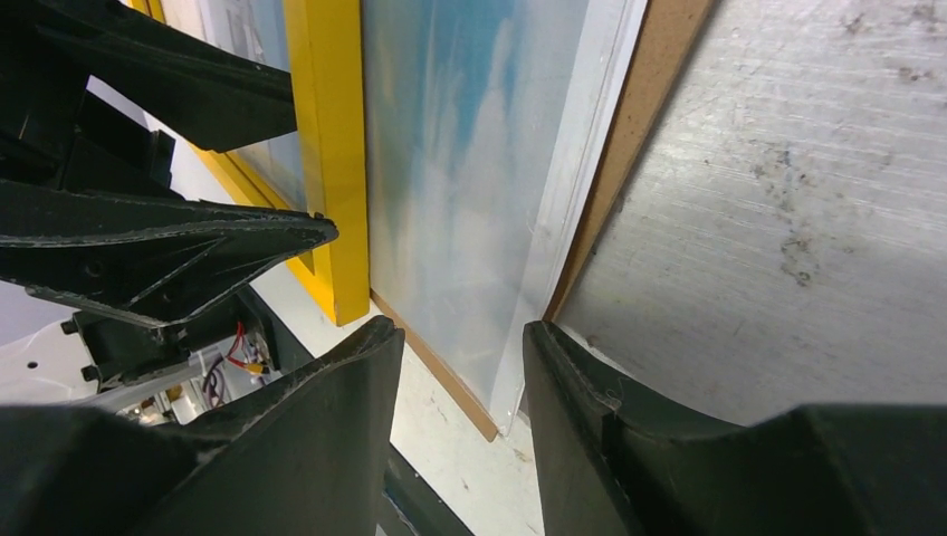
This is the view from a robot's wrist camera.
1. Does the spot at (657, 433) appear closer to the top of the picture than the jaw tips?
No.
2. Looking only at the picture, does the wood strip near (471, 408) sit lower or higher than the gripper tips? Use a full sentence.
In the picture, the wood strip near (471, 408) appears lower than the gripper tips.
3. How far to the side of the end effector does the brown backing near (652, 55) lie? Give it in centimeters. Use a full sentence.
The lateral move that lines the hand up with the brown backing near (652, 55) is 4.2 centimeters to the right.
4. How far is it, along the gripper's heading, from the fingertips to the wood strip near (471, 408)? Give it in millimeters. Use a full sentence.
The forward distance from the fingertips along the approach axis to the wood strip near (471, 408) is 10 millimeters.
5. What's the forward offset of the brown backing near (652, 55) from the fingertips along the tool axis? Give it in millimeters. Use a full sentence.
Ignoring sideways offset, the brown backing near (652, 55) is ahead of the fingertips along the approach axis by 18 millimeters.
